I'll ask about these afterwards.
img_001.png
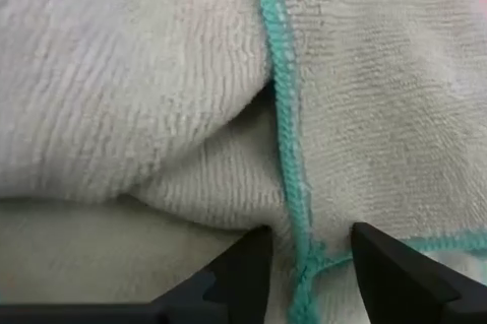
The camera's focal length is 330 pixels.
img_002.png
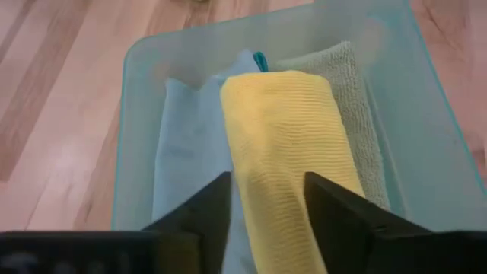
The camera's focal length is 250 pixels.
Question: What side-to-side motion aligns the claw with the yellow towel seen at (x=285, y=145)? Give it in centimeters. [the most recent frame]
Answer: 0.9 cm to the right

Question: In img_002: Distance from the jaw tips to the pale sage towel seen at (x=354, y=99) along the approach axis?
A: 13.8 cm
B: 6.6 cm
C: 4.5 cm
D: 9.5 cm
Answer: B

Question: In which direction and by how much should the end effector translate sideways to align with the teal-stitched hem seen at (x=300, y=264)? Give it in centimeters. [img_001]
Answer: 0.3 cm to the left

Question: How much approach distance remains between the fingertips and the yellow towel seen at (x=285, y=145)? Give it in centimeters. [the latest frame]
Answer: 1.4 cm

